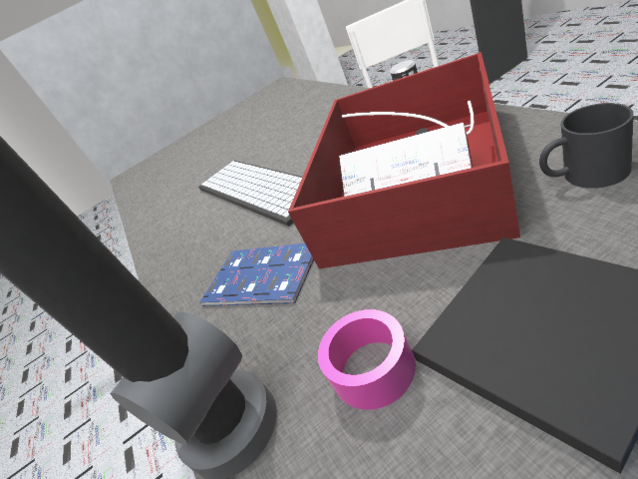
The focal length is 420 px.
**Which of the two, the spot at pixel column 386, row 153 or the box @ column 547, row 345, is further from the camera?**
the spot at pixel column 386, row 153

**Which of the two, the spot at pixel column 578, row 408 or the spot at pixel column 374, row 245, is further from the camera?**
the spot at pixel column 374, row 245

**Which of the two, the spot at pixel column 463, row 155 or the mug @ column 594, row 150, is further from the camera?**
the spot at pixel column 463, row 155

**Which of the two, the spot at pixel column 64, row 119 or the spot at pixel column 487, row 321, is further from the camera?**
the spot at pixel column 64, row 119

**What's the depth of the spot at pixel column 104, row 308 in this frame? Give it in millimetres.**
356mm

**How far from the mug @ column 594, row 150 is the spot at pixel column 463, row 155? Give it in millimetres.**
166mm

